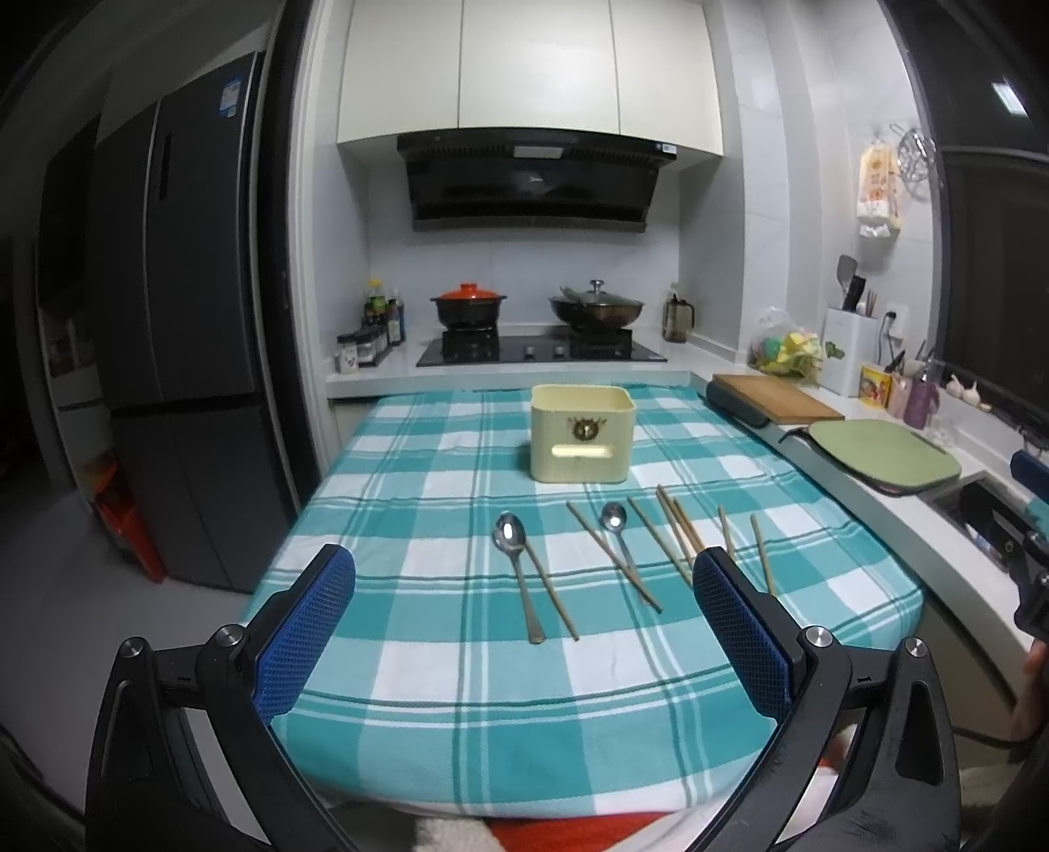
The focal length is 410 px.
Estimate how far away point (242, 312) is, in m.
0.85
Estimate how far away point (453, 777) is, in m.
0.22
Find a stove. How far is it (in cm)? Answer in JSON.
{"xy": [478, 344], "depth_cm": 125.2}
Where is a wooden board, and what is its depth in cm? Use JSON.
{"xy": [781, 400], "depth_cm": 76.8}
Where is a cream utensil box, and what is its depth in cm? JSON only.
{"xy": [581, 424], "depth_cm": 59.4}
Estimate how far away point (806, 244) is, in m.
0.93
